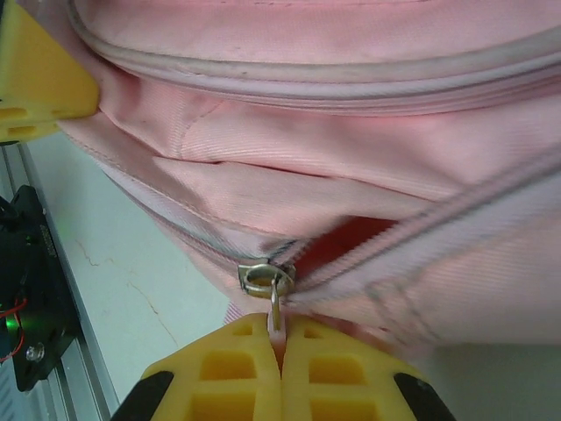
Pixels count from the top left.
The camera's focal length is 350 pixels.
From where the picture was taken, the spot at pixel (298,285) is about 0.090 m away.
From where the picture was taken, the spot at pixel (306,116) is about 0.095 m away.
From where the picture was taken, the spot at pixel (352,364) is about 0.070 m away.
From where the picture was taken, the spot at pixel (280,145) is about 0.092 m away.
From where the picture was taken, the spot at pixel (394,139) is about 0.084 m away.
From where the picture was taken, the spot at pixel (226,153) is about 0.101 m away.
